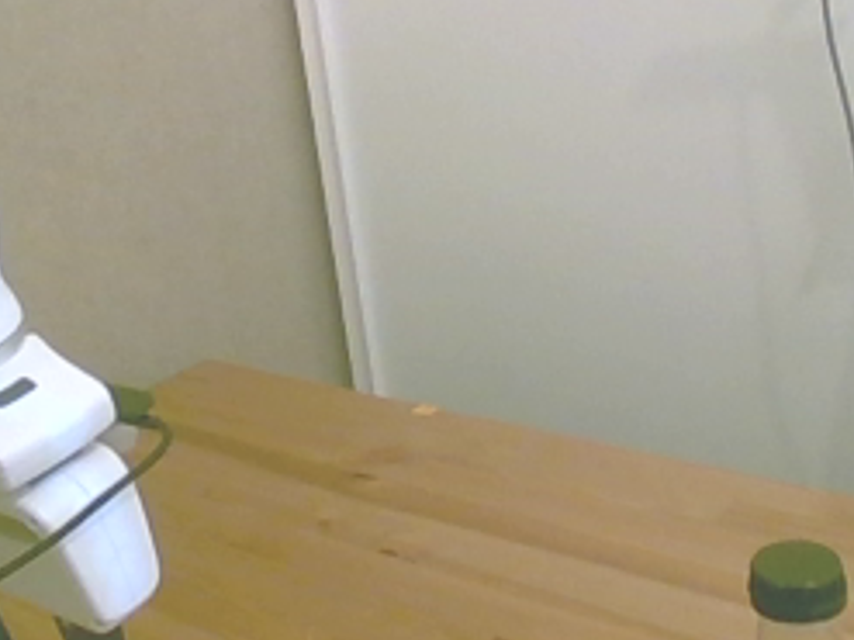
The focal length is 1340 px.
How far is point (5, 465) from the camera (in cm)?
56.5
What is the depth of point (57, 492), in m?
0.579
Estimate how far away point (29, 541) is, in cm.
60.6
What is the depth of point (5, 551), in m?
0.625
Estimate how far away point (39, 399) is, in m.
0.594
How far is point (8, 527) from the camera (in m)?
0.617
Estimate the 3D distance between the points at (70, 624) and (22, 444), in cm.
11.1
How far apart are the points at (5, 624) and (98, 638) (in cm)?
10.3
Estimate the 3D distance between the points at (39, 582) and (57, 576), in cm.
1.8
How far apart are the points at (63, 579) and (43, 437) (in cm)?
7.1
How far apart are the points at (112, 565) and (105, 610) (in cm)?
2.0
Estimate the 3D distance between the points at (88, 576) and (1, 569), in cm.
7.5
